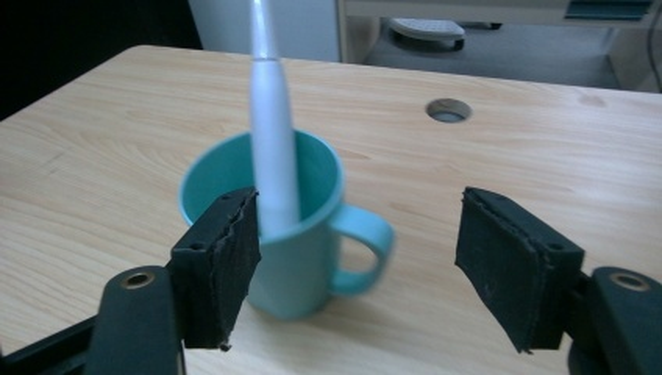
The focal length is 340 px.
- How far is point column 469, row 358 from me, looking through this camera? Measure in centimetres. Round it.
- 20 centimeters
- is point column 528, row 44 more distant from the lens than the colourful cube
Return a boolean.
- can't see any colourful cube
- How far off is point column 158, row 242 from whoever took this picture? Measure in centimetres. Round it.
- 28 centimeters
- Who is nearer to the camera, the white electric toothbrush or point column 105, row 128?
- the white electric toothbrush
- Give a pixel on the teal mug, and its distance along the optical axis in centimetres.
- column 292, row 235, 15 centimeters
